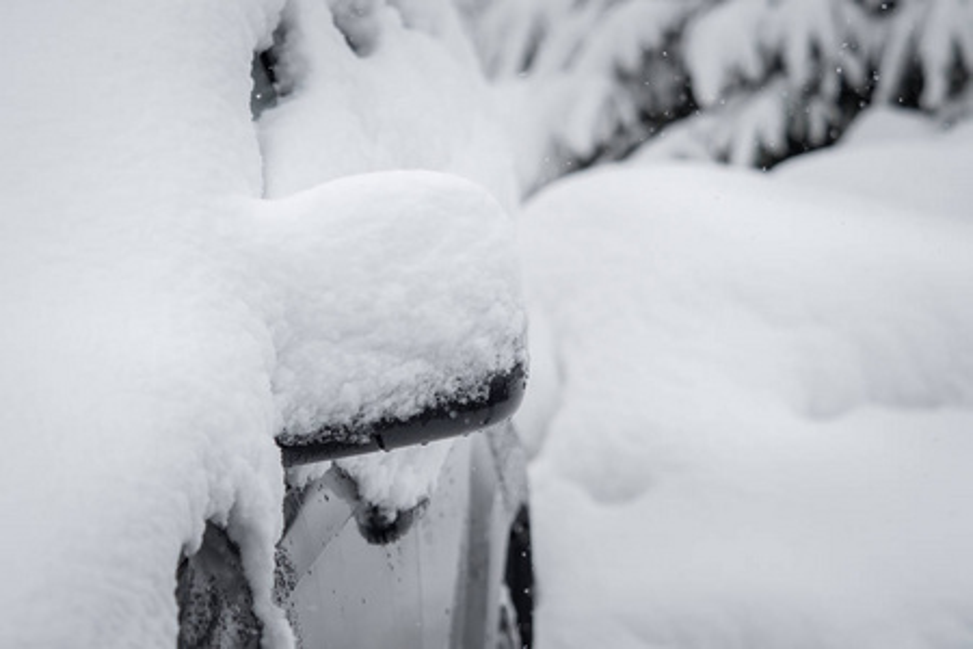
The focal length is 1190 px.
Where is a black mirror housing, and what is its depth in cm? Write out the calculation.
Pixel: (416, 425)
Opposite edges: (284, 459), (522, 394)
Span in the image = √((522 - 284)² + (459 - 394)²) = 247 px
Real span ≈ 20.8 cm
Depth = focal length × real span / span in the image = 1190 × 20.8 / 247 = 100.2 cm
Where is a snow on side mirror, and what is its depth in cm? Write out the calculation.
Pixel: (390, 312)
Opposite edges: (370, 451), (407, 171)
Span in the image = √((407 - 370)² + (451 - 171)²) = 282 px
Real span ≈ 23.9 cm
Depth = focal length × real span / span in the image = 1190 × 23.9 / 282 = 100.9 cm
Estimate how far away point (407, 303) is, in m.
1.014
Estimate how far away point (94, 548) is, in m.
0.804
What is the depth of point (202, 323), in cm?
93.1
